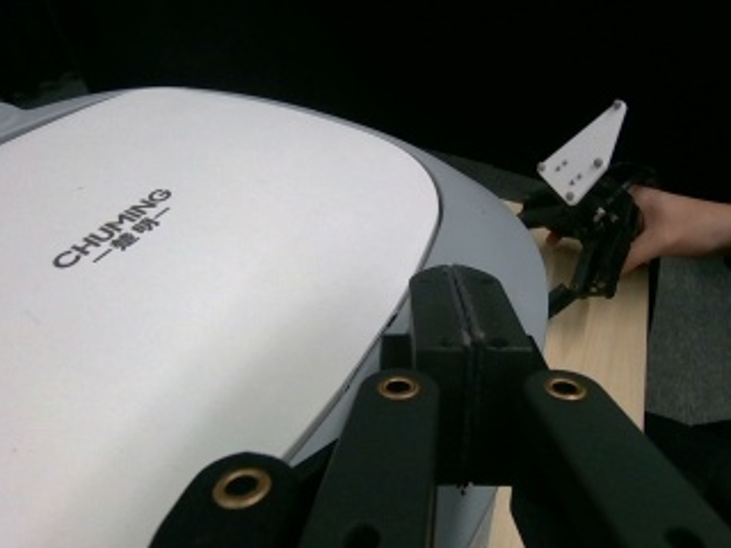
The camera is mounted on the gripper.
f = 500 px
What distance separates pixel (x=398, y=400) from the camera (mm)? 69 millimeters
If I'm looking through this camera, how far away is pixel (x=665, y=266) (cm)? 135.7 centimeters
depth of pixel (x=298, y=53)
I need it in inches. 31.7 inches
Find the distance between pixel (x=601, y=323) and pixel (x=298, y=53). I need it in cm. 63.4 centimeters
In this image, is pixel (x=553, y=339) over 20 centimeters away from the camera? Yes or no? Yes
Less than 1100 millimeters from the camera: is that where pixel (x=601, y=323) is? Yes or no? Yes
